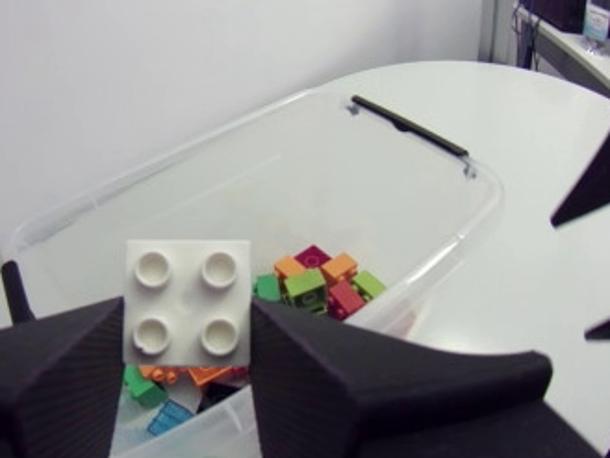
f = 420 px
Quick check: how far is the spot at [534, 288] from the spot at [312, 93]?
a: 31.0 cm
b: 16.0 cm
=> a
Quick check: how far is the white four-stud brick @ [188, 310] from the spot at [416, 49]?
a: 55.9 cm
b: 200.6 cm
c: 105.9 cm
=> c
Quick check: how far is the spot at [444, 332] from the spot at [112, 138]?
a: 71.7 cm
b: 28.4 cm
c: 17.8 cm
d: 45.1 cm
=> d
Quick check: how far is the spot at [466, 43] from the spot at [63, 45]?
a: 33.0 cm
b: 64.1 cm
c: 124.6 cm
d: 17.0 cm
=> c
The white four-stud brick @ [188, 310] or the spot at [112, 138], which one's closer?
a: the spot at [112, 138]
b: the white four-stud brick @ [188, 310]
=> b
How far does the camera sit from the spot at [63, 45]?
a: 38.3 cm
b: 21.0 cm
c: 6.3 cm
d: 11.5 cm
=> a
Which one is closer to the lens, the spot at [416, 49] or the spot at [534, 288], in this image?
a: the spot at [534, 288]
b: the spot at [416, 49]
=> a
